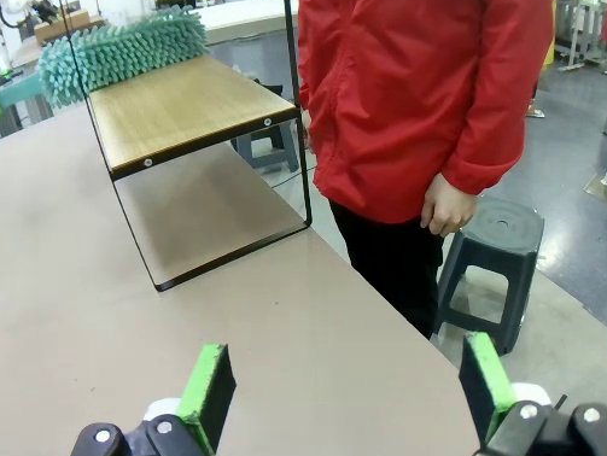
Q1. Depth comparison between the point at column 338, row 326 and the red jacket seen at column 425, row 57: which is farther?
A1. red jacket seen at column 425, row 57

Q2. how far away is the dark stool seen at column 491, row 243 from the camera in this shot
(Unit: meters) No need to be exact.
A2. 1.14

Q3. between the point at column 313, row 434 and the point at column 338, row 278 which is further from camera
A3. point at column 338, row 278

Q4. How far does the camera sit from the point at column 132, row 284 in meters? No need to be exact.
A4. 0.49

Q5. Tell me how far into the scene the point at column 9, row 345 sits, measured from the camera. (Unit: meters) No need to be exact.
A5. 0.42

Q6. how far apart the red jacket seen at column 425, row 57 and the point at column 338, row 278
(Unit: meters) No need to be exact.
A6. 0.30

